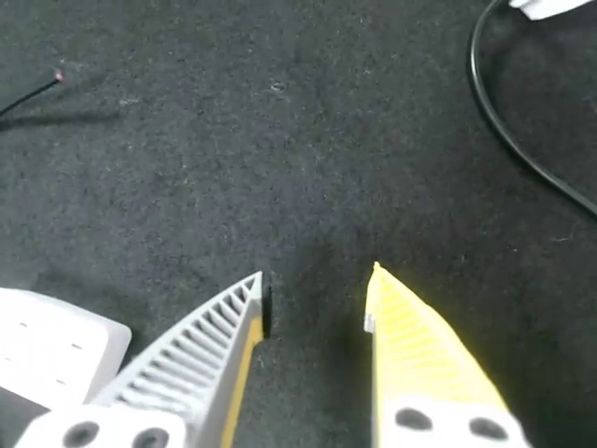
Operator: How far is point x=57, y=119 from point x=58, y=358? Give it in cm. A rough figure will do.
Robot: 11 cm
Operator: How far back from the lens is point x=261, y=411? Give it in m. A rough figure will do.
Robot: 0.15 m.
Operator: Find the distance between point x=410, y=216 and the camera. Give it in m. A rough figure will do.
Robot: Roughly 0.16 m.
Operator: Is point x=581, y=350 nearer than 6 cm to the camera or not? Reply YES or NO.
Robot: NO
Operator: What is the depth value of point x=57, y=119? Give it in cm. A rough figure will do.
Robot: 19 cm from the camera.
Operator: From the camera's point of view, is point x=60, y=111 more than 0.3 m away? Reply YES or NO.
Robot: NO
